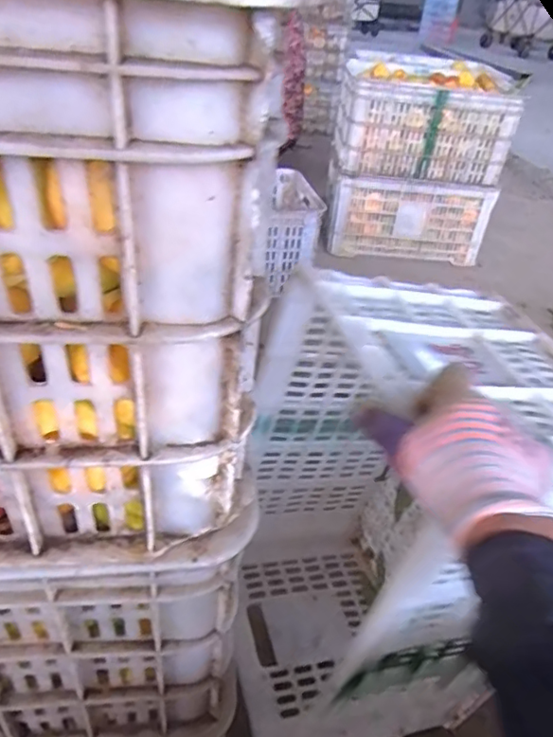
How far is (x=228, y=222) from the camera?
217mm

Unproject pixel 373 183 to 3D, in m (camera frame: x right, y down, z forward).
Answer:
(0.297, -0.567, 1.705)

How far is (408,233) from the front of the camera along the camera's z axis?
5.878ft

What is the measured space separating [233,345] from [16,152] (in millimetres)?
113

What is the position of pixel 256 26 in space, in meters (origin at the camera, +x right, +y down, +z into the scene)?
(-0.006, -0.106, 0.173)

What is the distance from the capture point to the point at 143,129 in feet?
0.62

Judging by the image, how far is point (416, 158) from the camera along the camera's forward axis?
5.458 ft

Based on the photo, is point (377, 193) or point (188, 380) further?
point (377, 193)

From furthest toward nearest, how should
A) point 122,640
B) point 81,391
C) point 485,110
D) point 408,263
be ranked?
point 408,263
point 485,110
point 122,640
point 81,391

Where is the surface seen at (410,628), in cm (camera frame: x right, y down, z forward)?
(11.9, 23.0, 49.3)

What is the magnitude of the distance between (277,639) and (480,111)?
1490mm

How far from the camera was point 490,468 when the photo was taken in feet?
1.08

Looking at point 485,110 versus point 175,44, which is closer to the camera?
point 175,44

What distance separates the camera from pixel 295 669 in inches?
30.12

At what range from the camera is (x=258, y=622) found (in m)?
0.80

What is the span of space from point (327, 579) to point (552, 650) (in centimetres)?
69.4

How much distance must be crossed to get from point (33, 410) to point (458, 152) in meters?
1.68

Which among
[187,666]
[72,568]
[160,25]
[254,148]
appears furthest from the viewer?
[187,666]

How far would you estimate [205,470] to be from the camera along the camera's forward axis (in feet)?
0.97

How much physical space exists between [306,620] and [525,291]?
4.554 ft

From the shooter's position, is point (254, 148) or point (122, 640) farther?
point (122, 640)

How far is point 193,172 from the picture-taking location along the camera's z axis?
199 mm

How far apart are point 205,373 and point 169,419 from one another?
0.104ft
